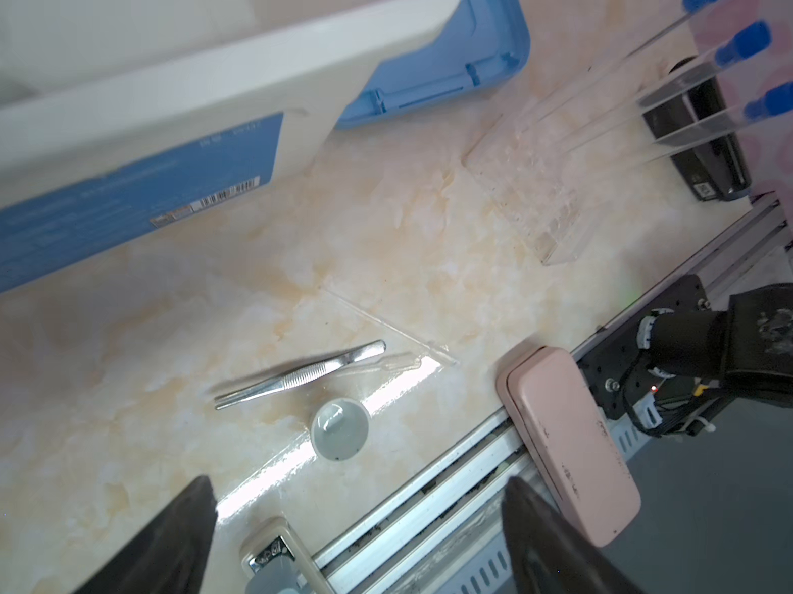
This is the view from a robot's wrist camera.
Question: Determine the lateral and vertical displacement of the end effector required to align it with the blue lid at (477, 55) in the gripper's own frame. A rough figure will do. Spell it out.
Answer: five inches to the right, six inches up

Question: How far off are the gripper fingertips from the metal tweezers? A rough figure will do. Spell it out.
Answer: seven inches

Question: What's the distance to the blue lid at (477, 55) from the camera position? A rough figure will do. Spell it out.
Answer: thirteen inches

